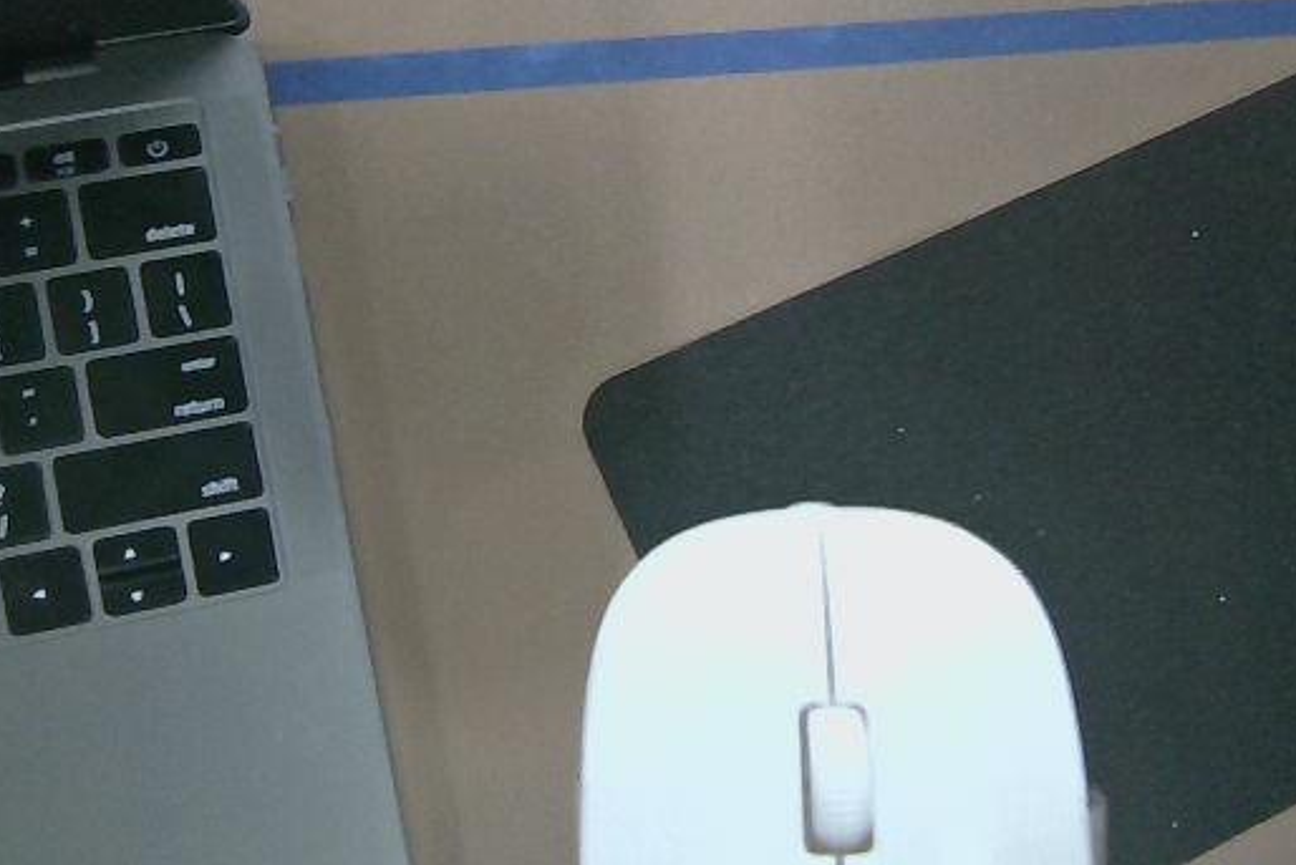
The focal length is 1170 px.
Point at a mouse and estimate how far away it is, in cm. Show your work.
Location: (833, 712)
Edge pixels: (586, 704), (1072, 704)
Apparent span = 1072 − 586 = 486 px
Physical span ≈ 5.2 cm
Distance = focal length × physical span ÷ apparent span = 1170 × 5.2 ÷ 486 = 12.5 cm
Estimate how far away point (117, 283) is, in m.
0.248
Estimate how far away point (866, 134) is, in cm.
27.9
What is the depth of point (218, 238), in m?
0.252
